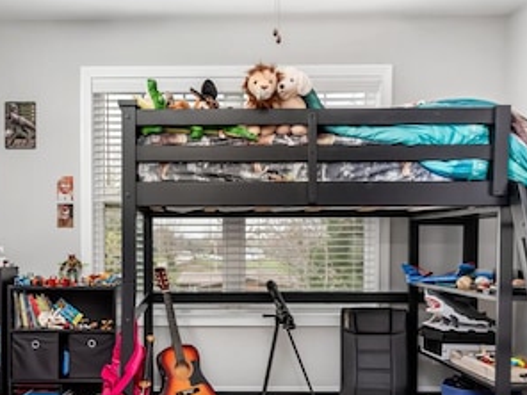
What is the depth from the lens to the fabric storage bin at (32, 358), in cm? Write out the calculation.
Edges: (35, 331), (35, 384)
Physical size parallel to the image plane ≈ 30.6 cm
Size in the image = 384 - 331 = 53 px
Focal length ≈ 530 px
Depth = focal length · physical size / size in the image = 530 · 30.6 / 53 = 306.0 cm
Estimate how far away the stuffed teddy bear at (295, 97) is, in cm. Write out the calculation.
Edges: (293, 67), (293, 136)
Physical size parallel to the image plane ≈ 29.3 cm
Size in the image = 136 - 67 = 69 px
Depth = focal length · physical size / size in the image = 530 · 29.3 / 69 = 225.1 cm
